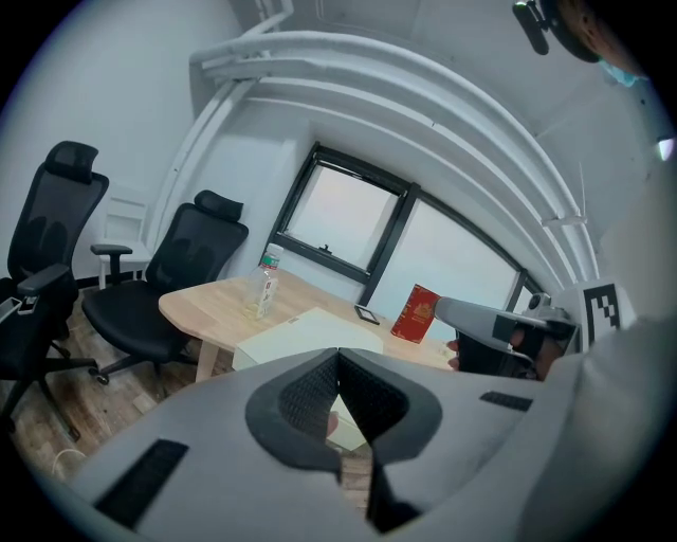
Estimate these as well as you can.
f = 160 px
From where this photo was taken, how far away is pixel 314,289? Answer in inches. 36.1
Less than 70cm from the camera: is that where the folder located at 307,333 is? yes
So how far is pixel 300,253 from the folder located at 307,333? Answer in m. 1.023
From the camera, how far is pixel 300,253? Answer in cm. 129.9
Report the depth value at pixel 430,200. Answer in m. 1.223
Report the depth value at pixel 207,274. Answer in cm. 77.4
